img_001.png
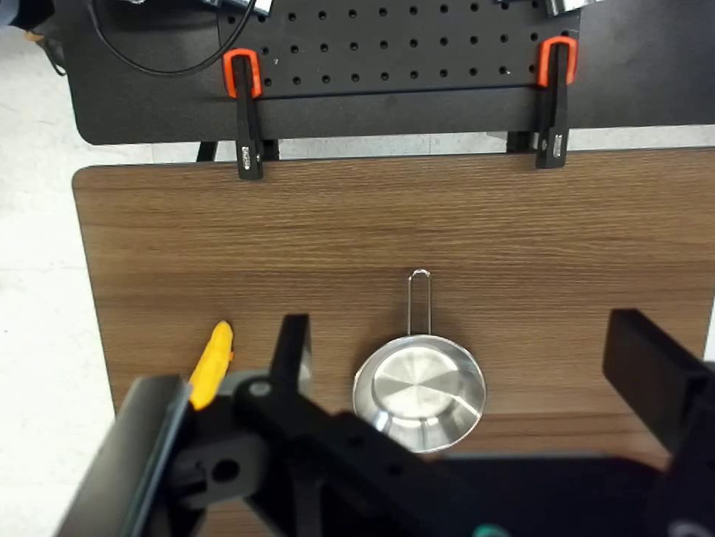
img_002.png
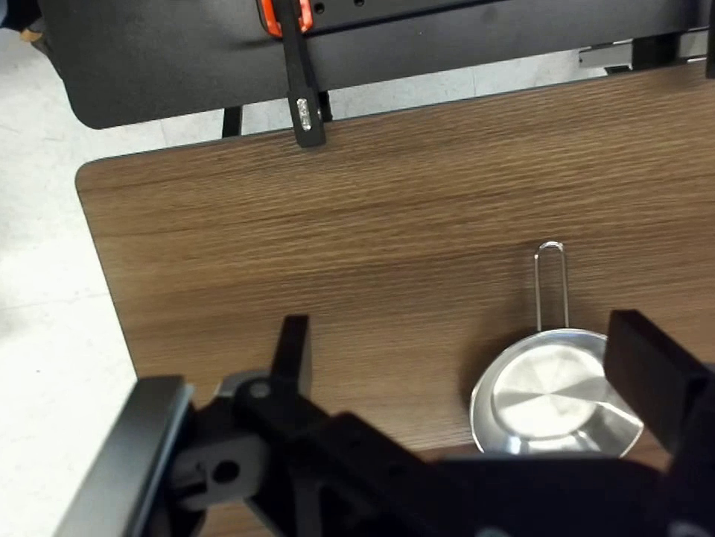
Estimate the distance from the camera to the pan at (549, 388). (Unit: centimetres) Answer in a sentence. Along the camera's viewing axis, the pan at (549, 388) is 42.7 centimeters out.
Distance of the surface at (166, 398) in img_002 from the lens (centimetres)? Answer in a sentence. The surface at (166, 398) in img_002 appears at a camera distance of 10.7 centimeters.
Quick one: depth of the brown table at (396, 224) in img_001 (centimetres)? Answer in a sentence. Looking through the camera, the brown table at (396, 224) in img_001 is about 51.6 centimeters away.
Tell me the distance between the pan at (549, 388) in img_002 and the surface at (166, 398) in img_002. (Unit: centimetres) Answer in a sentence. Going straight from the pan at (549, 388) in img_002 to the surface at (166, 398) in img_002 covers 37.7 centimeters.
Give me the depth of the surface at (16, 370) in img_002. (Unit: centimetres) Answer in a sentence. From where the picture was taken, the surface at (16, 370) in img_002 is about 126.3 centimeters away.
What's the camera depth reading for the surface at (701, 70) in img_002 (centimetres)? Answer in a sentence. The camera depth at the surface at (701, 70) in img_002 is 35.1 centimeters.
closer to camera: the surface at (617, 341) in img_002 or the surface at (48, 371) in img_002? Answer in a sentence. When the surface at (617, 341) in img_002 and the surface at (48, 371) in img_002 are compared by distance to the camera, the closer is the surface at (617, 341) in img_002.
